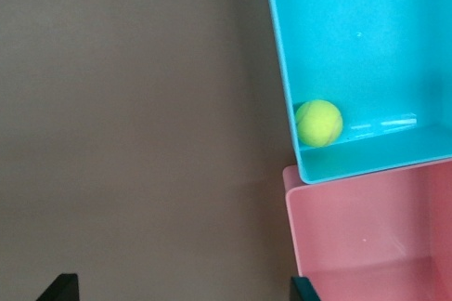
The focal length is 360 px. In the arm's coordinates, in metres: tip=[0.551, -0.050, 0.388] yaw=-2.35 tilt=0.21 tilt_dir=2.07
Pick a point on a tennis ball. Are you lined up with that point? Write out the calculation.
Tennis ball: at (318, 120)
Spot straight below the gripper: (216, 113)
Offset right in the picture ≈ 0.138 m
Offset up in the picture ≈ 0.000 m
Picture right, in the arm's axes = (cos(yaw), sin(yaw)) = (cos(-2.35), sin(-2.35)) = (-0.703, -0.711)
Picture up, in the arm's axes = (-sin(yaw), cos(yaw)) = (0.711, -0.703)
Move = offset right × picture right + offset up × picture up = 0.138 × (-0.703, -0.711) + 0.000 × (0.711, -0.703) = (-0.097, -0.098) m
New position = tip + move = (0.551, -0.050) + (-0.097, -0.098) = (0.454, -0.148) m
Length of the move = √((-0.097)² + (-0.098)²) = 0.138 m
Lined up (within 0.02 m)? 0.138 ≥ 0.02, so no
